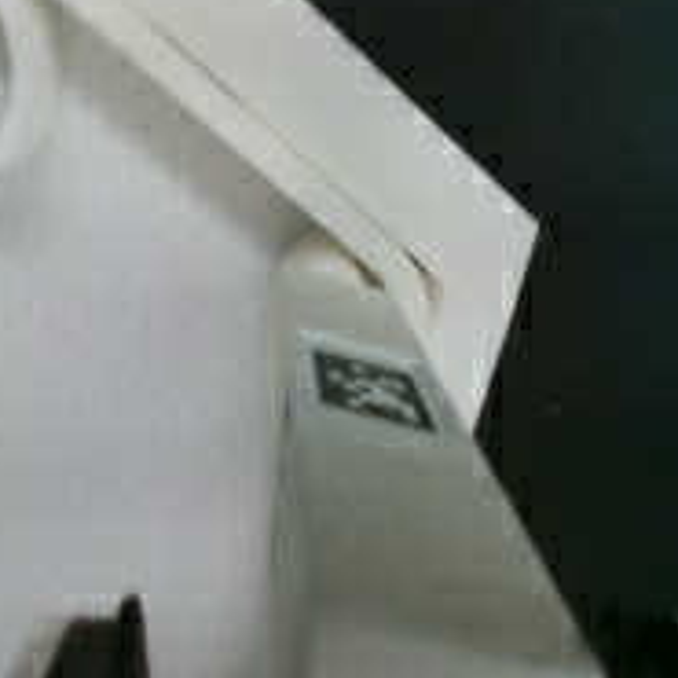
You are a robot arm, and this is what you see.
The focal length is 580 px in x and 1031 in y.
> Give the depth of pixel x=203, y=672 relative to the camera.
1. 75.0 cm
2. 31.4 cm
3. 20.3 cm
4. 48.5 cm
3
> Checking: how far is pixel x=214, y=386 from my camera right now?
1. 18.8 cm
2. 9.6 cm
1
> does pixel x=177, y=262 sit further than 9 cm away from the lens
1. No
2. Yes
2
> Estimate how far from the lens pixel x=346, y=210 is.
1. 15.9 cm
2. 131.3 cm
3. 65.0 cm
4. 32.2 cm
1
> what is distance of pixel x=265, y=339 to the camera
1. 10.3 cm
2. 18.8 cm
2
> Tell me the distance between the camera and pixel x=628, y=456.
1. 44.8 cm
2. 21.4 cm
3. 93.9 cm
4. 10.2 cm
2
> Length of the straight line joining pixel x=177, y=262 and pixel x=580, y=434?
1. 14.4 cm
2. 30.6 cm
1
